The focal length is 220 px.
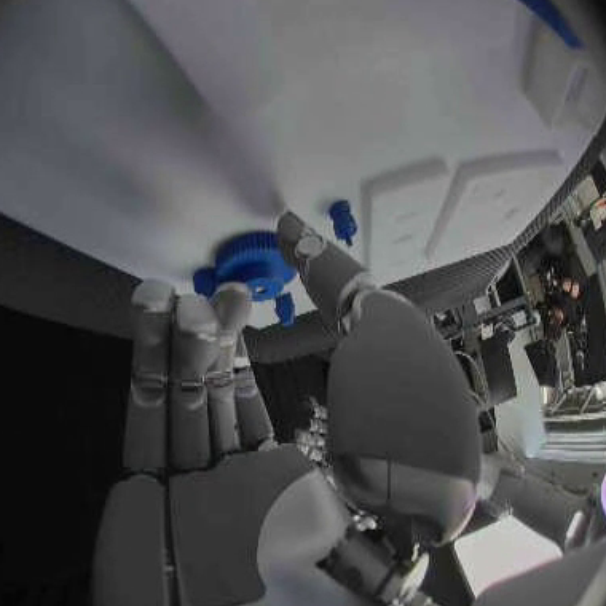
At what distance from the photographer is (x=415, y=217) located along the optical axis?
0.444 ft

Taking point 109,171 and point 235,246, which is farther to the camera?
point 235,246

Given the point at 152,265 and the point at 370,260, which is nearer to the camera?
the point at 152,265

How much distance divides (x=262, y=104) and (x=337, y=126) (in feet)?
0.11

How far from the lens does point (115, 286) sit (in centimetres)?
13.1

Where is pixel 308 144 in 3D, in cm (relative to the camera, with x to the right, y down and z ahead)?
(0.4, -5.5, 8.5)

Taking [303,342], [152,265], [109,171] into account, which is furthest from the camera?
[303,342]

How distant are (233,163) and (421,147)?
0.09m

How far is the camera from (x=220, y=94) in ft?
0.16

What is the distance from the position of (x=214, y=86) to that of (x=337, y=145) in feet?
0.19

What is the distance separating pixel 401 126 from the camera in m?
0.08

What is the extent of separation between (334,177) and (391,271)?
147 millimetres

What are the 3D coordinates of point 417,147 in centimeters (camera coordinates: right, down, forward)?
(5.9, -6.4, 9.3)

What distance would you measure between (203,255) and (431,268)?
0.844 feet

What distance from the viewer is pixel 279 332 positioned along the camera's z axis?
365mm

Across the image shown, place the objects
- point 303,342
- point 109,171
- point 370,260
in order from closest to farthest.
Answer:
point 109,171
point 370,260
point 303,342

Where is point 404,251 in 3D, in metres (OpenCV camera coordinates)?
(0.089, -0.037, 0.178)

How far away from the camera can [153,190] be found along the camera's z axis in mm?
79

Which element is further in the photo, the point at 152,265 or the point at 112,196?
the point at 152,265

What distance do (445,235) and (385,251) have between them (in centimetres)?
6.8

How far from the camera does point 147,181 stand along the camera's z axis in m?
0.07

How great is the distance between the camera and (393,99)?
0.07m

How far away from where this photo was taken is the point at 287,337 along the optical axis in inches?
16.05
